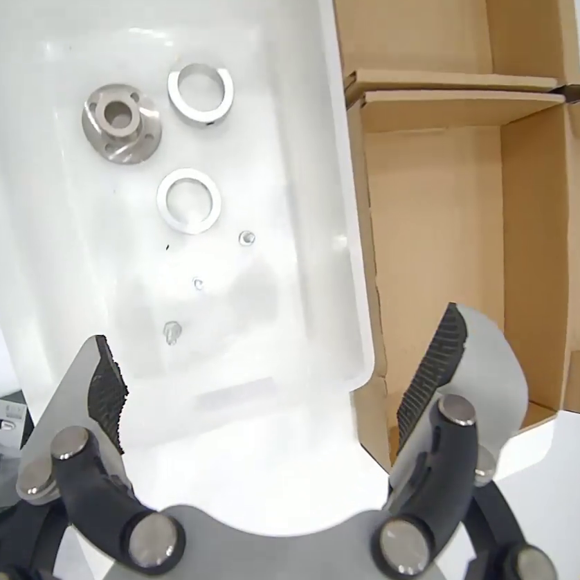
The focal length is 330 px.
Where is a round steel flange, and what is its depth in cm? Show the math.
Position in the image: (122, 122)
Edge pixels: (121, 84), (121, 163)
Size in the image = 163 - 84 = 79 px
True size ≈ 5.6 cm
Distance from the camera = focal length * true size / size in the image = 330 * 5.6 / 79 = 23.4 cm
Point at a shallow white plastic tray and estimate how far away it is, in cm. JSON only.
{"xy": [79, 253], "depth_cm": 26.1}
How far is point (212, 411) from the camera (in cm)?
23.2
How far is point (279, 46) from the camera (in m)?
0.27
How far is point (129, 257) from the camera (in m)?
0.27
